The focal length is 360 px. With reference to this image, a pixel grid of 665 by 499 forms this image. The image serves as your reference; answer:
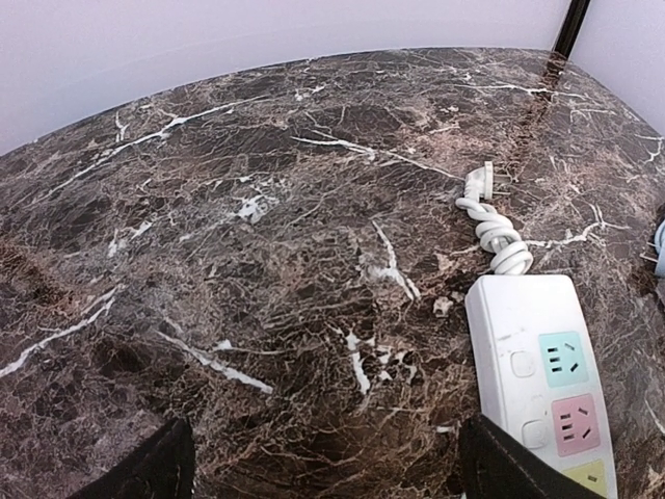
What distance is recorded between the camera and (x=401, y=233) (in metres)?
0.264

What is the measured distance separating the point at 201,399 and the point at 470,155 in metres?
0.313

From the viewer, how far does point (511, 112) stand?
382 millimetres

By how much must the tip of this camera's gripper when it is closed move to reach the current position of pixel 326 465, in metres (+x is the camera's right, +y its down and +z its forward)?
(-0.001, 0.063, 0.079)

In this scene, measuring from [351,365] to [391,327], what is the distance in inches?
1.41

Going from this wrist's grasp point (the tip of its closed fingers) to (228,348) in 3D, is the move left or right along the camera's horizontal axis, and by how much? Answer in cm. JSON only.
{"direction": "left", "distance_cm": 6.1}

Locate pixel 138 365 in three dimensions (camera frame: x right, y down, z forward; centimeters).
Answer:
(-11.8, 7.3, 19.9)

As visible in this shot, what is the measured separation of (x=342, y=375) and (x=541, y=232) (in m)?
0.211

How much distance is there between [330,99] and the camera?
37.2 centimetres

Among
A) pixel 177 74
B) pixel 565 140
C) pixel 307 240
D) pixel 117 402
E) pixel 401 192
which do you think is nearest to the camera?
pixel 117 402

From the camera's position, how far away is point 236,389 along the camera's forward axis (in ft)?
0.640

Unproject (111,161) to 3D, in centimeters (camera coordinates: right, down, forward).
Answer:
(-21.5, -9.0, 31.1)

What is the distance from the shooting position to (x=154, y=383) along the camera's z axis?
0.193 m

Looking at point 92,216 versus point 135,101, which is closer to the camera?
point 92,216

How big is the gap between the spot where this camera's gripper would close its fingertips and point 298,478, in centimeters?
10.2

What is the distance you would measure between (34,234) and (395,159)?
13.62 inches

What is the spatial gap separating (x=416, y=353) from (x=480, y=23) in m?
0.602

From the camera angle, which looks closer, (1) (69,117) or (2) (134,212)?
(2) (134,212)

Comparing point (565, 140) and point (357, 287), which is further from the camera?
point (565, 140)

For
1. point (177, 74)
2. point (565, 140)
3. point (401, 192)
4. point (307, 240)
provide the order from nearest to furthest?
point (307, 240), point (401, 192), point (565, 140), point (177, 74)

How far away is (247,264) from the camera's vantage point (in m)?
0.245

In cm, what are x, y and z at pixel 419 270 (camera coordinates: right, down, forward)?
(6.7, 1.4, 24.5)

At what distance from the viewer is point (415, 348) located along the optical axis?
0.212 meters

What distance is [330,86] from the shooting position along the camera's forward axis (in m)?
0.389

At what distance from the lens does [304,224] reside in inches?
10.51

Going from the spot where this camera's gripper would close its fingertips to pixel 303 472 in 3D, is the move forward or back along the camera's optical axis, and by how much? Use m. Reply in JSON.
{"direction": "forward", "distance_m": 0.076}

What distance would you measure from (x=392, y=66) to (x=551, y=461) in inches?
18.25
